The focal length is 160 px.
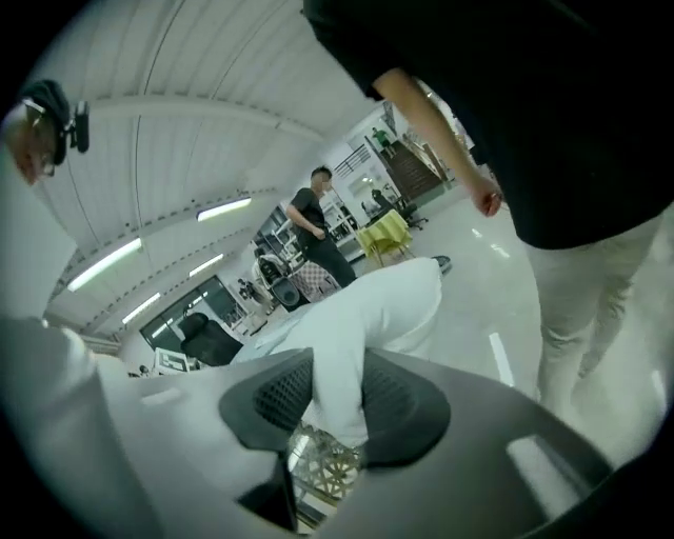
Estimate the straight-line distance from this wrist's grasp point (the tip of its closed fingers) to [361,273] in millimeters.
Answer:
2912

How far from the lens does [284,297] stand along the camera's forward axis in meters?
2.404

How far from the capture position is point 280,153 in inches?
109.00

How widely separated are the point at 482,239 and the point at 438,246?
59.1cm

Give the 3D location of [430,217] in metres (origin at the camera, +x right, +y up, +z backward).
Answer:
(2.028, 1.132, -3.035)

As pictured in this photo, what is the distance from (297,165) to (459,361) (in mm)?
4771

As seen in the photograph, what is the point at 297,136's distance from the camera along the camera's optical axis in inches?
100.63

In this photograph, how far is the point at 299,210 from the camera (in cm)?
133.6

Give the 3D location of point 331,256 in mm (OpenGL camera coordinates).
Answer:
(-43, 128, -1481)

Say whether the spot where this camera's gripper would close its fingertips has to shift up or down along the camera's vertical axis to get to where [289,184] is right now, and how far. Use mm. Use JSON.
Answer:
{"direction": "up", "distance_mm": 2498}

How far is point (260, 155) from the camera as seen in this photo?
242.2 cm

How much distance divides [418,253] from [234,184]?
11.742 ft

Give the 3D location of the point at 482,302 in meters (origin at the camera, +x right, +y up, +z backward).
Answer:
(1.019, -0.227, -0.858)

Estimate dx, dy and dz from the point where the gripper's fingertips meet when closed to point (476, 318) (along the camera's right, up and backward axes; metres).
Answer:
(0.922, -0.263, -0.705)

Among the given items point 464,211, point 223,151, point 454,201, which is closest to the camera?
point 223,151

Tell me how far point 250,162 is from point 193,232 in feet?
6.633

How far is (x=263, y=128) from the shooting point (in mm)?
1863

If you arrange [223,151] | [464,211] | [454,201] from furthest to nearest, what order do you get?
[454,201]
[464,211]
[223,151]

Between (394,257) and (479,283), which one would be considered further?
(394,257)

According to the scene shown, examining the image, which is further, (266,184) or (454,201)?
(266,184)

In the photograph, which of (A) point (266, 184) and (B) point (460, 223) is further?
(A) point (266, 184)

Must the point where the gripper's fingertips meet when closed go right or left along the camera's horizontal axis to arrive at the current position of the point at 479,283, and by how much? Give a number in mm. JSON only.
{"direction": "right", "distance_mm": 1136}

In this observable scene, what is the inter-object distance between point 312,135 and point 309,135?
119 mm

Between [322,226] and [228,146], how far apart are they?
6.716 ft

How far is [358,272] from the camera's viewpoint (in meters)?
3.131

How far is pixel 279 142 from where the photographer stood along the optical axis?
241.9 cm

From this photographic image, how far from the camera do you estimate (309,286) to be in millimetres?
2656
